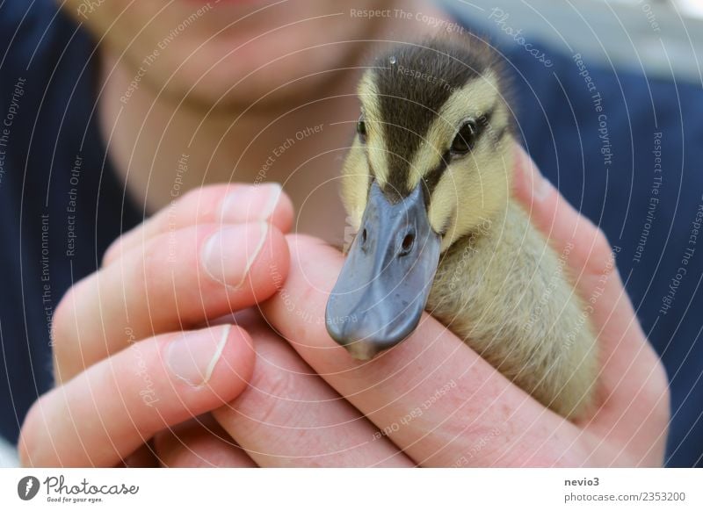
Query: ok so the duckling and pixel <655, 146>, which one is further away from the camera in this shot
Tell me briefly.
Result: Pixel <655, 146> is deeper.
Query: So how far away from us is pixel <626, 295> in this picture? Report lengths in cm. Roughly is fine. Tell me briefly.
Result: Roughly 19cm from the viewpoint.
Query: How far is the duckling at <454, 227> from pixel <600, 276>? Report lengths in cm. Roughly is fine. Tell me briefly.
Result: Around 4cm, point to point.
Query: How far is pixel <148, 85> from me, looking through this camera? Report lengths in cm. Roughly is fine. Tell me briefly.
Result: Estimated at 18cm.
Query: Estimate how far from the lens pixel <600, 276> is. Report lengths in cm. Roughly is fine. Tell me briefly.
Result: 18cm.
